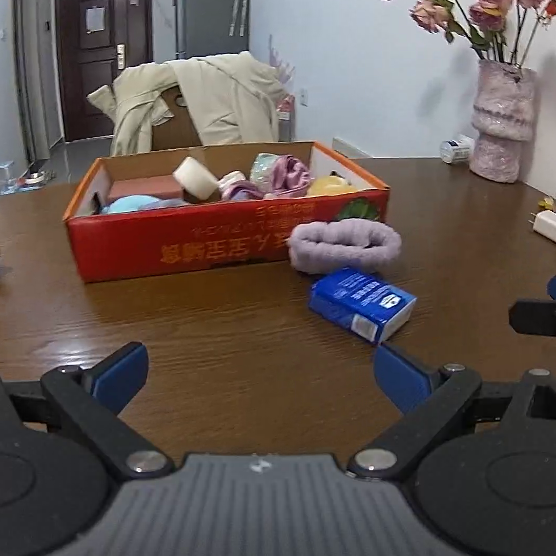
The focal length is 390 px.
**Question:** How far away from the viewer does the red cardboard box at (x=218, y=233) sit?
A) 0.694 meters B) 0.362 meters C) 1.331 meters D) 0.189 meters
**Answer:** B

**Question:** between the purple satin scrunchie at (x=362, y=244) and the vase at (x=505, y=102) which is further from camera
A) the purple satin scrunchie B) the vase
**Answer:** B

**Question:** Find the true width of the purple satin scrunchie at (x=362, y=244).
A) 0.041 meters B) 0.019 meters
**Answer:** A

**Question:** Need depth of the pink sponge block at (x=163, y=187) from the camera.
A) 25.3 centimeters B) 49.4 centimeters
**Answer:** B

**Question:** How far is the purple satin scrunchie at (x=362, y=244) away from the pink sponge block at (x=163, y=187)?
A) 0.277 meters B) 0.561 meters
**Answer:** A

